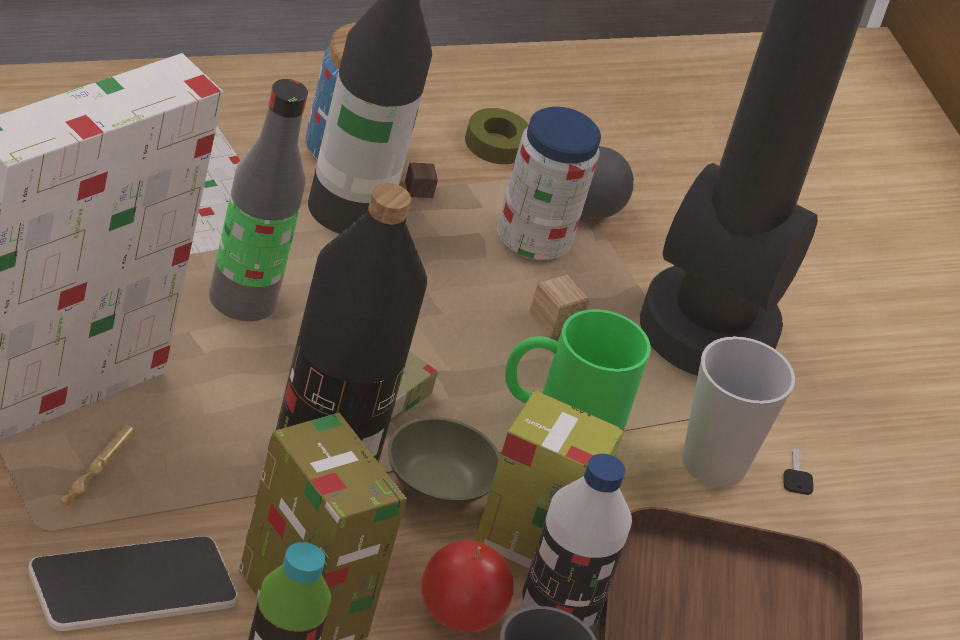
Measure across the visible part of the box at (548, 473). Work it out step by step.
Actual span ≈ 14.0 cm
Opposite edges: (510, 559), (577, 409)
Apparent span = √((577 − 510)² + (559 − 409)²) = 164 px
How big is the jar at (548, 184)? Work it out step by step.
Actual span ≈ 14.0 cm
Opposite edges: (527, 257), (571, 109)
Apparent span = √((571 − 527)² + (257 − 109)²) = 154 px
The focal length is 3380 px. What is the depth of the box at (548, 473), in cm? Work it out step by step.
Distance from the camera = focal length × actual span ÷ apparent span = 3380 × 14.0 ÷ 164 = 288.5 cm
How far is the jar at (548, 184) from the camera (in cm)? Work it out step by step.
Distance from the camera = focal length × actual span ÷ apparent span = 3380 × 14.0 ÷ 154 = 307.3 cm
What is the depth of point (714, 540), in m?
2.826
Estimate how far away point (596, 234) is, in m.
3.100
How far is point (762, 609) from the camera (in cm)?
277.7
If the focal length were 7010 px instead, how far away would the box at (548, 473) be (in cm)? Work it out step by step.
Distance from the camera = focal length × actual span ÷ apparent span = 7010 × 14.0 ÷ 164 = 598.4 cm
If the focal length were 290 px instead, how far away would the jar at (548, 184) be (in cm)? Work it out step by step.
Distance from the camera = focal length × actual span ÷ apparent span = 290 × 14.0 ÷ 154 = 26.4 cm
